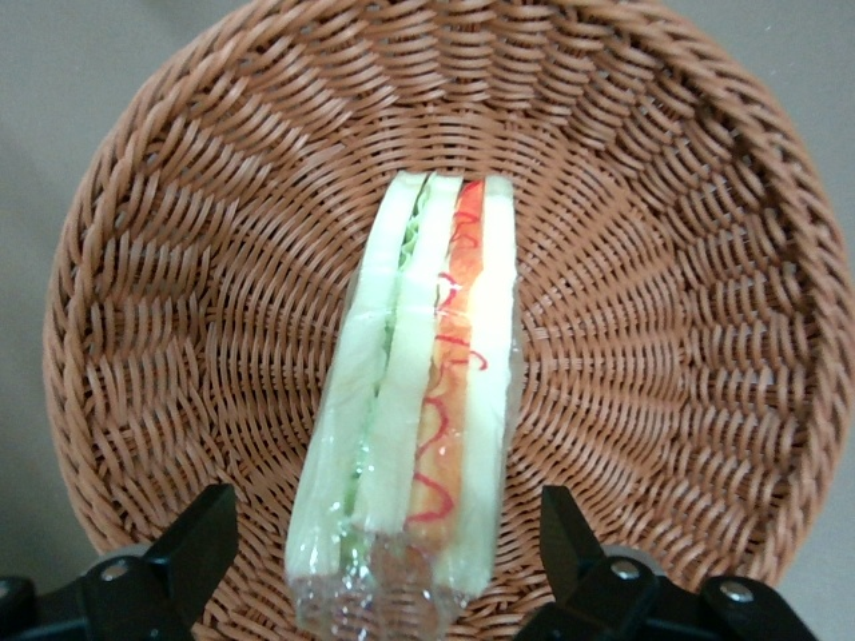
<question>Along the gripper frame's vertical axis, how far is the basket seen at x=695, y=266 from where the gripper points in millimeters?</question>
<answer>68 millimeters up in the tool frame.</answer>
<question>Along the gripper frame's vertical axis, how far is the sandwich seen at x=416, y=402 from where the gripper points in millimeters?</question>
<answer>36 millimeters up in the tool frame.</answer>
<question>What's the remaining forward stroke to the basket seen at x=695, y=266 in millimeters?</question>
<answer>69 millimeters forward.</answer>
<question>Which way must you shift to be aligned with the basket seen at x=695, y=266: left or right?</question>
<answer>From what I can see, right.</answer>
